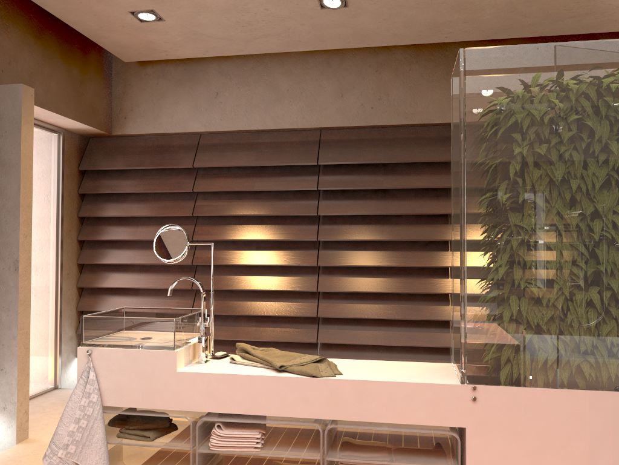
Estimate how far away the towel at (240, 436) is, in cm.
214.6
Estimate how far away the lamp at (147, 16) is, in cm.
328.6
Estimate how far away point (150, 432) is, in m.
2.228
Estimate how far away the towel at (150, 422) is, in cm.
229.4
